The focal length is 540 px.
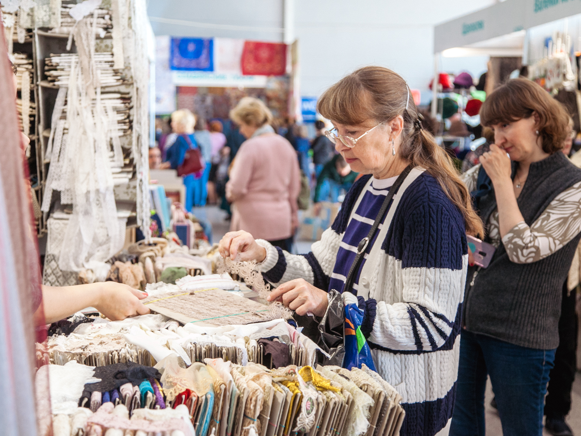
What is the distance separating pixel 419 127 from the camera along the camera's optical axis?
1.60 m

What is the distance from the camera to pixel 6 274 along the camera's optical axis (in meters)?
0.68

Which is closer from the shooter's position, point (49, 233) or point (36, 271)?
point (36, 271)

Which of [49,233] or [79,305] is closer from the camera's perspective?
[79,305]

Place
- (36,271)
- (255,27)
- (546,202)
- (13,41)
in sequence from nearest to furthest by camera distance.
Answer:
1. (36,271)
2. (546,202)
3. (13,41)
4. (255,27)

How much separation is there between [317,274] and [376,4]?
11540mm

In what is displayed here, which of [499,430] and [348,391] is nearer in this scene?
[348,391]

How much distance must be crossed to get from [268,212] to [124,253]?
2092 millimetres

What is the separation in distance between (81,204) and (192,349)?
134 cm

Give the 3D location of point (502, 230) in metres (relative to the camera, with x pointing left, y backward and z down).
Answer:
(-0.78, -1.97, 0.04)

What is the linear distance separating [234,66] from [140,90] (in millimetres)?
6668

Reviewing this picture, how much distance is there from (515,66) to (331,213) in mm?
2836

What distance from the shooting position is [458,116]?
6.45 meters

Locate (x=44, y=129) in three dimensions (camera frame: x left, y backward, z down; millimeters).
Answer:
(1110, -2476, -400)

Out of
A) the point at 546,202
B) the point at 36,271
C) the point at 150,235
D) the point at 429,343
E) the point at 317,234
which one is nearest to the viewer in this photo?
the point at 36,271

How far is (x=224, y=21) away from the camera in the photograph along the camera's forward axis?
38.3 ft

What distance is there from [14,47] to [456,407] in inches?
94.7

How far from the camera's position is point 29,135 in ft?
8.01

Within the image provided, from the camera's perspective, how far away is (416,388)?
1400 mm

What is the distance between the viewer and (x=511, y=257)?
6.36ft

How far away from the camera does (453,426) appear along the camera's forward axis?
7.13ft

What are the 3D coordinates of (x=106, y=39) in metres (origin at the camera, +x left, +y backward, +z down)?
(0.81, -2.41, -0.79)

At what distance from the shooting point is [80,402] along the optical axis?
1.06m
